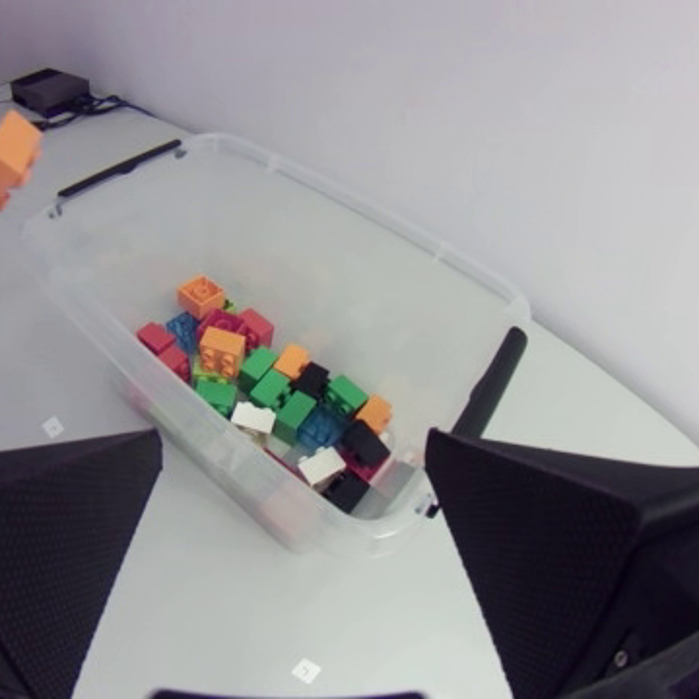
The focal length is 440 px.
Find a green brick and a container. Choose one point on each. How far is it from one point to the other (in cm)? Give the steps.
Green brick: at (301, 404), depth ≈ 34.6 cm
Container: at (400, 313), depth ≈ 30.5 cm
Gap in the image plane ≈ 9.9 cm
Depth gap = 34.6 − 30.5 = 4.1 cm
Straight-line distance = √(gap in the image plane² + depth gap²) = √(9.9² + 4.1²) = 10.7 cm
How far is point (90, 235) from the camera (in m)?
0.287
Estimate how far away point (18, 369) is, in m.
0.366
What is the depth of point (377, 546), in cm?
14.9
